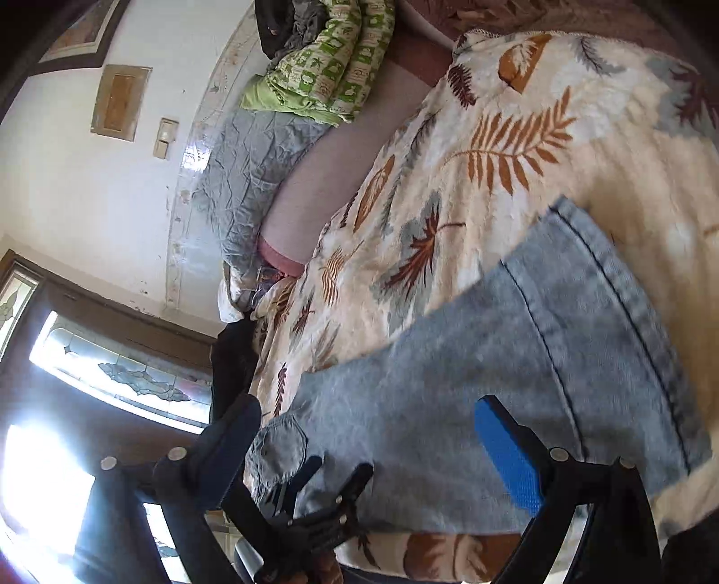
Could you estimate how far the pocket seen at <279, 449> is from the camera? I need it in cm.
about 39.8cm
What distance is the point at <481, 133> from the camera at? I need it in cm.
about 24.6cm
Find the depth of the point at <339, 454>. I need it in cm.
about 27.3cm
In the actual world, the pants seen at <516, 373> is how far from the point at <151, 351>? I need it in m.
about 1.644m
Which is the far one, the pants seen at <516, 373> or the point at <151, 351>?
the point at <151, 351>
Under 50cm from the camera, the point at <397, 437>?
yes
